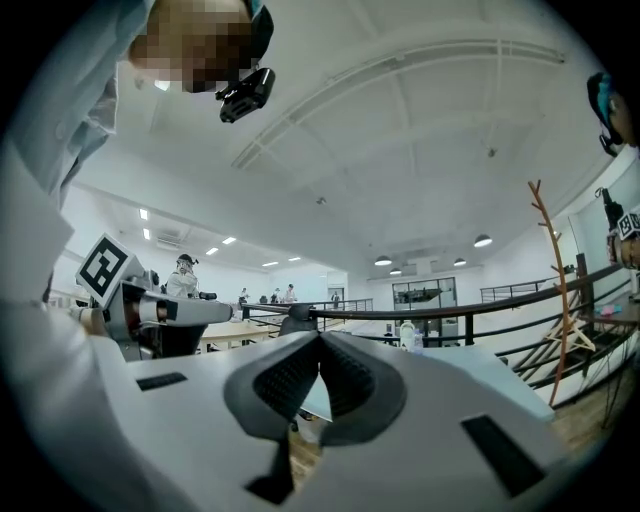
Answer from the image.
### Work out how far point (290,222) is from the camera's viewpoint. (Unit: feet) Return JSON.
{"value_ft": 11.6}

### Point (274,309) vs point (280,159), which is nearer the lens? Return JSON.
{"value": "point (274,309)"}

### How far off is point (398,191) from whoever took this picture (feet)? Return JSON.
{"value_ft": 11.2}

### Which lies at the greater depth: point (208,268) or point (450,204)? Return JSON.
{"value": "point (208,268)"}

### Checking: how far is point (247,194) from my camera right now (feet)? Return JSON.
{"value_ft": 8.9}

